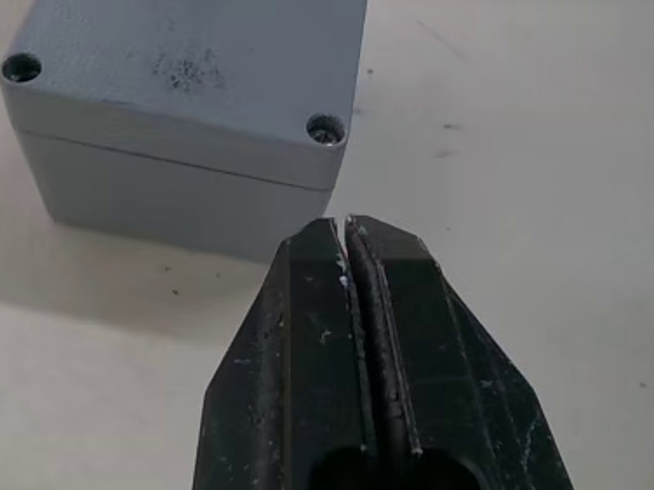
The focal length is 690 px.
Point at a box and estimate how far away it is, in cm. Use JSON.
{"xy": [178, 73], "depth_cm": 14.1}
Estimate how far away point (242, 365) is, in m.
0.07
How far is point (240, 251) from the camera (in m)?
0.18
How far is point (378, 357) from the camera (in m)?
0.07
